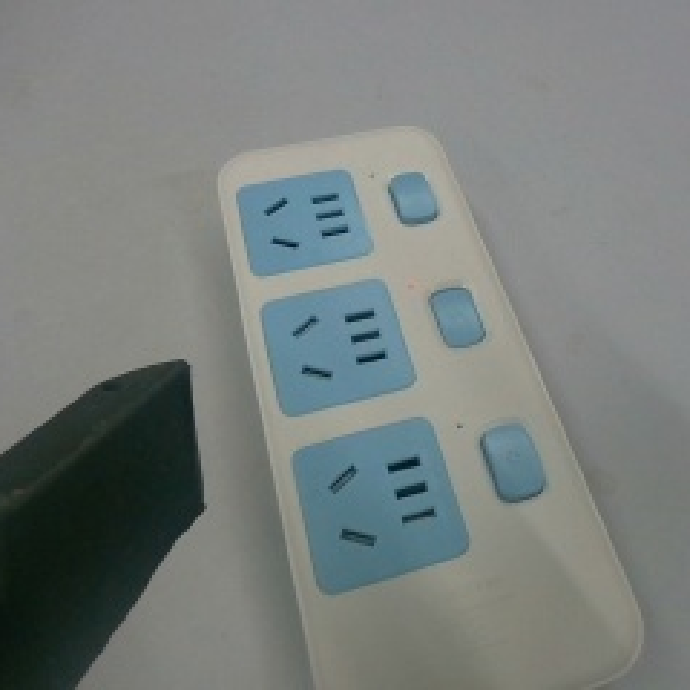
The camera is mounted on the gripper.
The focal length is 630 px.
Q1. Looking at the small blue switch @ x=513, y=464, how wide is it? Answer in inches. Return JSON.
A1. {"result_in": 0.5}

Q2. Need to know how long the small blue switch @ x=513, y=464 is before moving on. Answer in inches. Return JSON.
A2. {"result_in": 0.7}

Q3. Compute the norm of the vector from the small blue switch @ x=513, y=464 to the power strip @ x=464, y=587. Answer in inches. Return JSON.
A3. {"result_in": 1.2}

